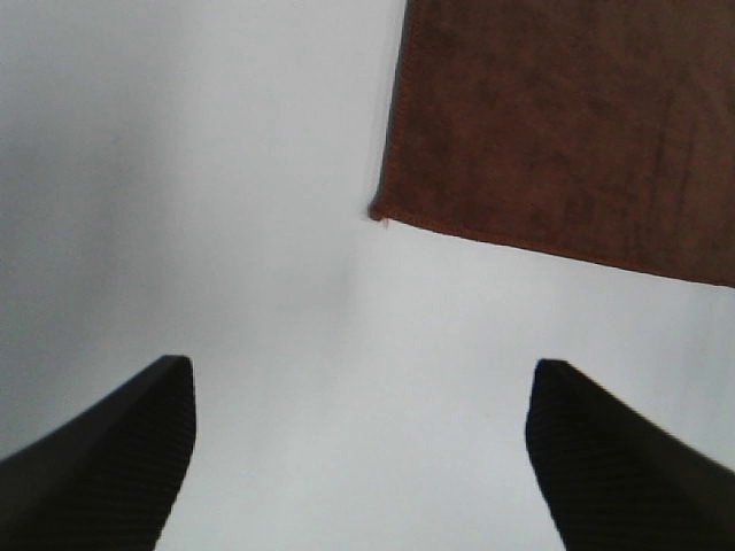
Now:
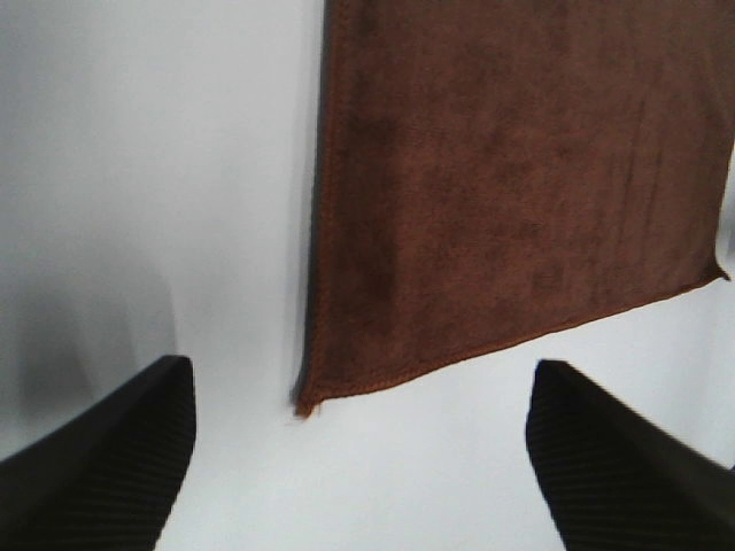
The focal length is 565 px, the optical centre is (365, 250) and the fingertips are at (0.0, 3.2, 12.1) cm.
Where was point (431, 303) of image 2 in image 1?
[476, 183]
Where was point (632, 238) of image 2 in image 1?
[664, 209]
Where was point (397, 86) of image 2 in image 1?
[461, 12]
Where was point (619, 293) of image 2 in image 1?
[652, 255]
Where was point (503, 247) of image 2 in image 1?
[540, 164]
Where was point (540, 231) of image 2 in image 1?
[572, 164]
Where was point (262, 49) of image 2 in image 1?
out of view
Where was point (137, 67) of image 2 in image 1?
out of view
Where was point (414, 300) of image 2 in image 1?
[462, 174]
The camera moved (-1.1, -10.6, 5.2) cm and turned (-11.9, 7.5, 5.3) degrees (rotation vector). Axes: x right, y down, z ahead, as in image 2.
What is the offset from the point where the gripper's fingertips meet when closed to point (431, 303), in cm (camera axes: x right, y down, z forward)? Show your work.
In image 1: (476, 183)
Lens distortion: small
Corrected for the turn = (476, 183) rotated by (11.9, -7.5, -5.3) degrees = (392, 54)
Shift in y = 54 - 303 = -249 px
Pixels from centre = 54 - 250 = -196 px
Depth = (focal length * move down - pixels from centre * move ahead) / shift = (565 * (-10.6) - (-196) * 5.2) / (-249) = (-5989 - (-1019.2)) / (-249) = -4969.8 / (-249) = 20.0 cm
Right of the camera = (x - centre x) * depth / focal length = (431 - 365) * 20.0 / 565 = 2.3 cm
Down from the camera = (y - centre y) * depth / focal length = (303 - 250) * 20.0 / 565 = 1.9 cm
Offset = (right, down, depth) - fingertips = (2.3, 1.9, 20.0) - (0.0, 3.2, 12.1) = (2.3, -1.3, 7.9) cm
Would the fingertips close on that exact spot? no
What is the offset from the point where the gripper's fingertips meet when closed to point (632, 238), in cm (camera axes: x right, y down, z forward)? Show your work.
In image 1: (664, 209)
Lens distortion: small
Corrected for the turn = (664, 209) rotated by (11.9, -7.5, -5.3) degrees = (575, 69)
Shift in y = 69 - 238 = -169 px
Pixels from centre = 69 - 250 = -181 px
Depth = (focal length * move down - pixels from centre * move ahead) / shift = (565 * (-10.6) - (-181) * 5.2) / (-169) = (-5989 - (-941.2)) / (-169) = -5047.8 / (-169) = 29.9 cm
Right of the camera = (x - centre x) * depth / focal length = (632 - 365) * 29.9 / 565 = 14.1 cm
Down from the camera = (y - centre y) * depth / focal length = (238 - 250) * 29.9 / 565 = -0.6 cm
Offset = (right, down, depth) - fingertips = (14.1, -0.6, 29.9) - (0.0, 3.2, 12.1) = (14.1, -3.8, 17.8) cm
Would the fingertips close on that exact spot? no
